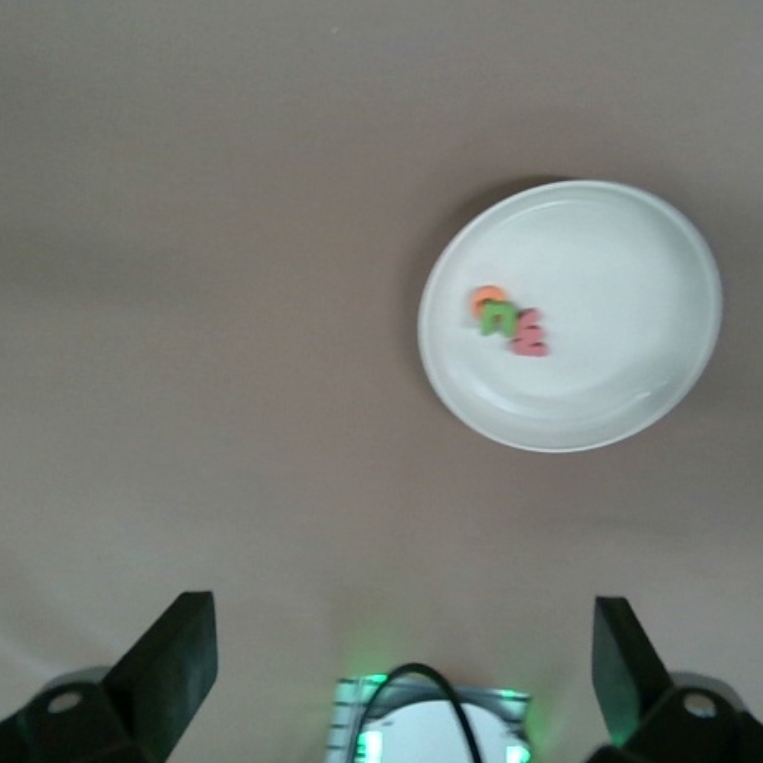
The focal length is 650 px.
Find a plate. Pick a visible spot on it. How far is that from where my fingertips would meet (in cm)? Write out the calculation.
Where the fingertips would meet: pixel (410, 610), depth ≈ 16.4 cm
Plate: pixel (617, 273), depth ≈ 43.2 cm
Forward = object depth − fingertip depth = 43.2 − 16.4 = 26.8 cm
Right of the fingertips ≈ 12.1 cm
Down from the fingertips ≈ -12.9 cm
Total distance = √(forward² + right² + down²) = √(26.8² + 12.1² + (-12.9)²) = 32.1 cm
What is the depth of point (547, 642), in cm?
61.4
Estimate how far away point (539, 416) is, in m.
0.48
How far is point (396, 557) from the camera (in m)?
0.56
